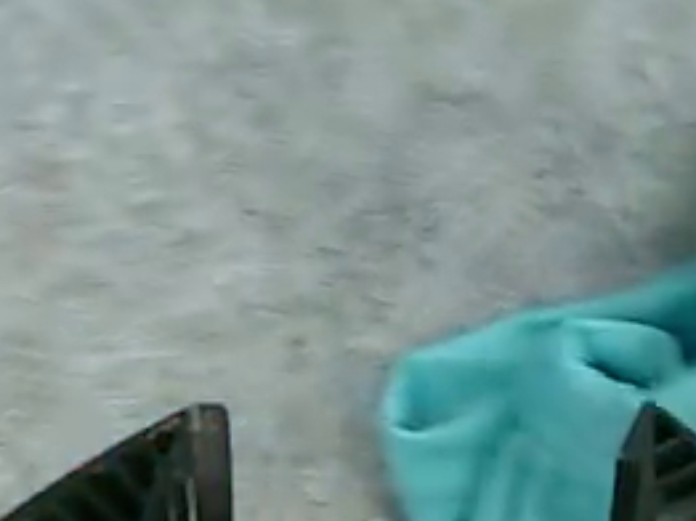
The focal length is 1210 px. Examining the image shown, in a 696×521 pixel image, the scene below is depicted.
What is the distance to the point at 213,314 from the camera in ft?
0.73

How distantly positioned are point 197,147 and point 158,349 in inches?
1.53

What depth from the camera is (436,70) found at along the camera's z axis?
21.2 cm

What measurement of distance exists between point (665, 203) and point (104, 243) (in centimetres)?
10.2

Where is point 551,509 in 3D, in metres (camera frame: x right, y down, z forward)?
(0.036, 0.044, 0.219)

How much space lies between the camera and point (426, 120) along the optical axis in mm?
215

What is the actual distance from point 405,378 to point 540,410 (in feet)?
0.08

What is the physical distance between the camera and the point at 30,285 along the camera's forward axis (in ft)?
0.71

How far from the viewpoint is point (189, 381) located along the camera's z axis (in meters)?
0.23

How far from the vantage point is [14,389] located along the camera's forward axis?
0.22 metres

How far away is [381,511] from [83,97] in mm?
97

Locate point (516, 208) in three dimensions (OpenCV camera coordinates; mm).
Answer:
(31, -9, 221)

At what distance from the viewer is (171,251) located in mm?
218

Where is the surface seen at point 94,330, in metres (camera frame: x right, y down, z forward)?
(-0.047, 0.013, 0.221)

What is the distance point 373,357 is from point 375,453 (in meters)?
0.02

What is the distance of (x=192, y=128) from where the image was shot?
211mm

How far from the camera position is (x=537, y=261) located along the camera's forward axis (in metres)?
0.22
